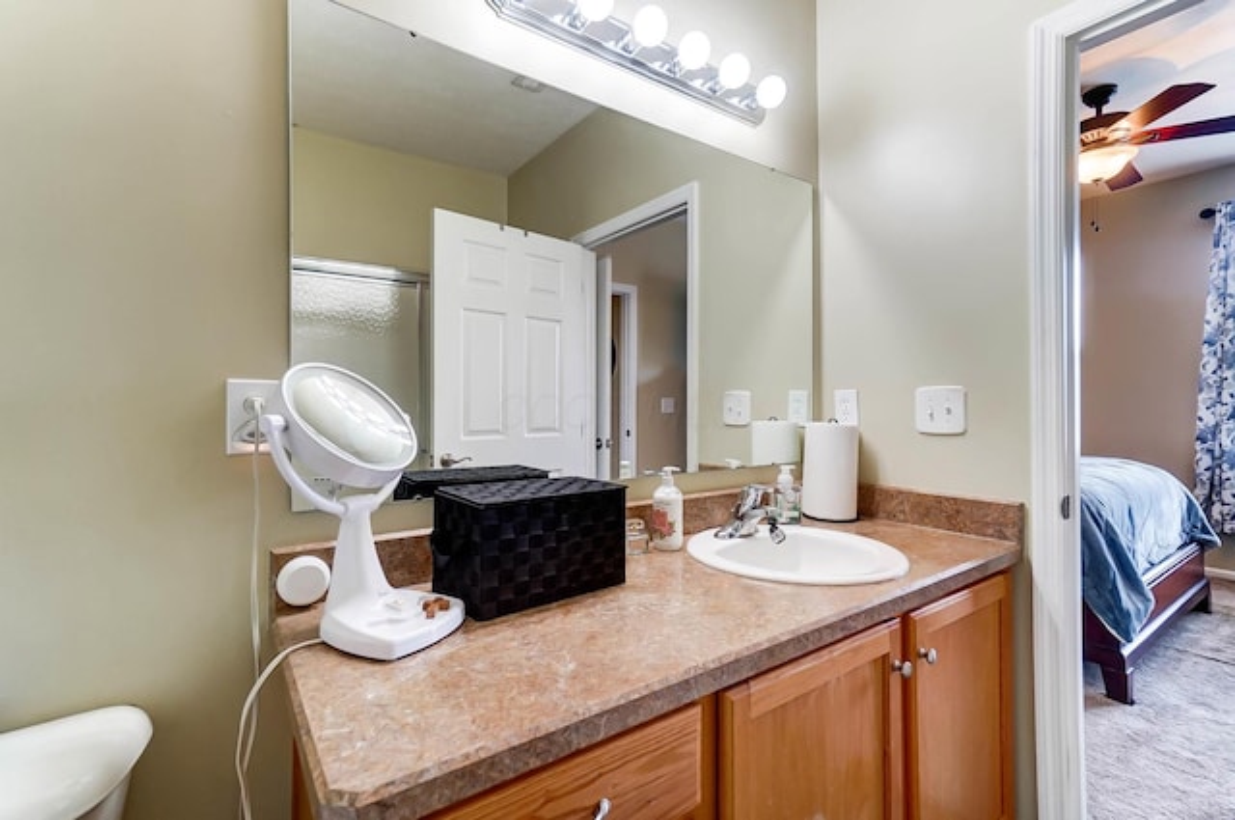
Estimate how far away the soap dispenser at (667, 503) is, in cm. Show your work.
Edge pixels: (665, 466), (667, 551)
Physical span ≈ 18.1 cm
Apparent span = √((667 − 665)² + (551 − 466)²) = 85 px
Focal length ≈ 570 px
Depth = focal length × physical span ÷ apparent span = 570 × 18.1 ÷ 85 = 121.4 cm
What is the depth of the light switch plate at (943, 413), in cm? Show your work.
Edge pixels: (914, 410), (966, 410)
Physical span ≈ 12.7 cm
Apparent span = 966 − 914 = 52 px
Depth = focal length × physical span ÷ apparent span = 570 × 12.7 ÷ 52 = 139.2 cm
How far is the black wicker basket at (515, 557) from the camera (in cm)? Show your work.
Edge pixels: (431, 548), (626, 548)
Physical span ≈ 29.8 cm
Apparent span = 626 − 431 = 195 px
Depth = focal length × physical span ÷ apparent span = 570 × 29.8 ÷ 195 = 87.1 cm
